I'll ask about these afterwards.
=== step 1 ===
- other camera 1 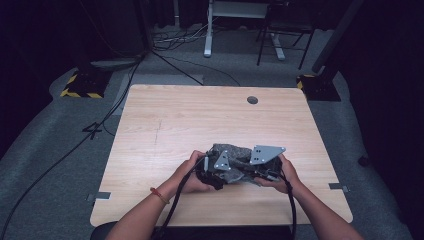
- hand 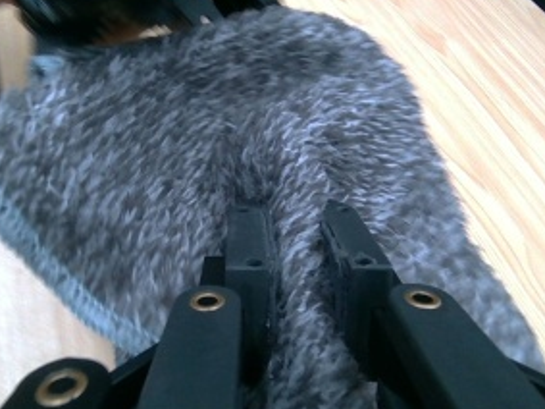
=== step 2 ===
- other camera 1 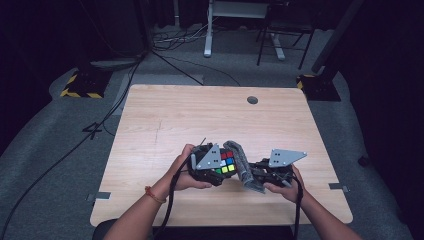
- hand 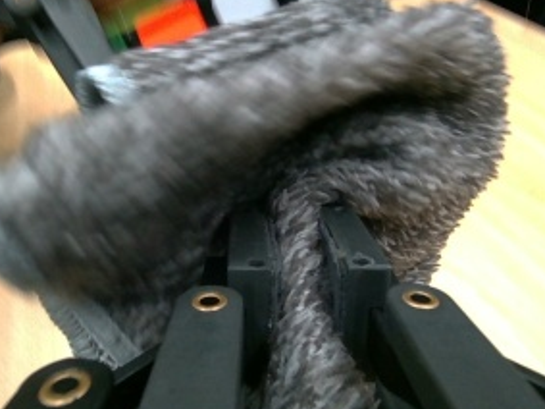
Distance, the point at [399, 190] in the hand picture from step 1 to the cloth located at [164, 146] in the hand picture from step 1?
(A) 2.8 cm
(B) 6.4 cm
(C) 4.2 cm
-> B
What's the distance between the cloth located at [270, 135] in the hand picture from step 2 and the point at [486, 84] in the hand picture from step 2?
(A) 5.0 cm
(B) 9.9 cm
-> A
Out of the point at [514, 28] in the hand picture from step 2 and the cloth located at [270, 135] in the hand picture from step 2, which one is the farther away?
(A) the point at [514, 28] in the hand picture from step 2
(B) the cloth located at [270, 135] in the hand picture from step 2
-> A
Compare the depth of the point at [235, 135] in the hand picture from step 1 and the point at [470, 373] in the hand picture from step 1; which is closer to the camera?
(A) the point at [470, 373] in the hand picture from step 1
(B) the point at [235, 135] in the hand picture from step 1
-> A
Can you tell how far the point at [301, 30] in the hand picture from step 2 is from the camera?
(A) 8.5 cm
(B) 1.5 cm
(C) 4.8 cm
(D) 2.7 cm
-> A
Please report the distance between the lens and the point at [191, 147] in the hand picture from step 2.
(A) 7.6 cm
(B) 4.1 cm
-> A
